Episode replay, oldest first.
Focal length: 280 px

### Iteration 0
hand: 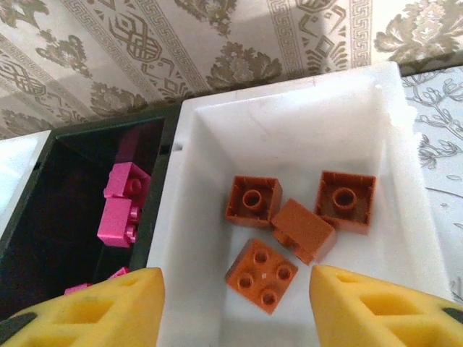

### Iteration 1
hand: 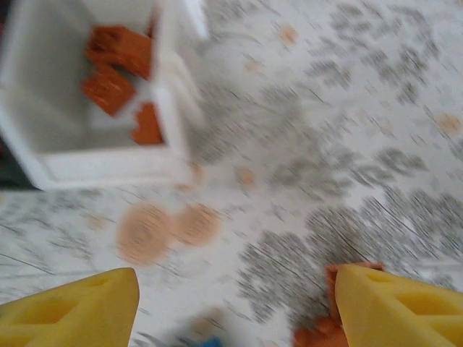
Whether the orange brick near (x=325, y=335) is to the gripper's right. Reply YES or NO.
YES.
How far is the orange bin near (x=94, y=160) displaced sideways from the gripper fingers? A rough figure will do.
Left: 95 mm.
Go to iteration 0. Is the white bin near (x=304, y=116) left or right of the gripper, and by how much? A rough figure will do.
Right: 40 mm.
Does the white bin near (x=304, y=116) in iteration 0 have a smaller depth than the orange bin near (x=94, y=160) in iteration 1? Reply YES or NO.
YES.
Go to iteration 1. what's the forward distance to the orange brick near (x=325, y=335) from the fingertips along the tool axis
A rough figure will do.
Approximately 28 mm.
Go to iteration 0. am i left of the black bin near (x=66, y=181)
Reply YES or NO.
NO.
